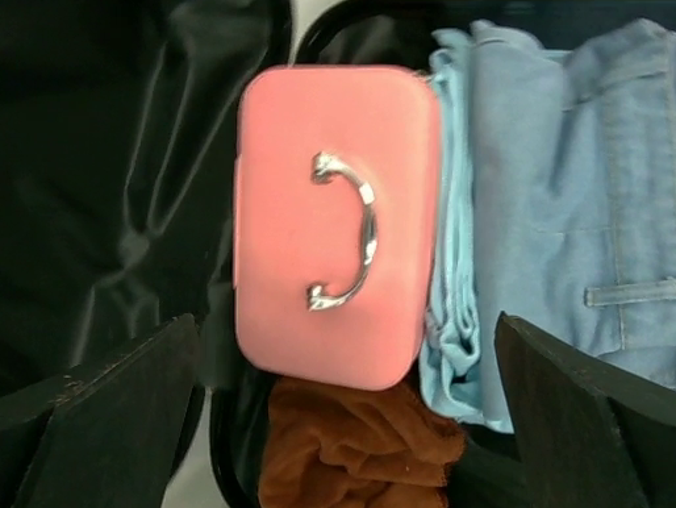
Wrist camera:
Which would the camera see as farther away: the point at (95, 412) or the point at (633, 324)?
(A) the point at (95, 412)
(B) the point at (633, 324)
(B) the point at (633, 324)
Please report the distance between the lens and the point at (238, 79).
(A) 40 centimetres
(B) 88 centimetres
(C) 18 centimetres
(A) 40 centimetres
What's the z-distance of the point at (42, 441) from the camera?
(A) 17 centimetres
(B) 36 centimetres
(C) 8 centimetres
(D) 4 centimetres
(C) 8 centimetres
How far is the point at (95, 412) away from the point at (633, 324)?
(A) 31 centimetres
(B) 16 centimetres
(A) 31 centimetres
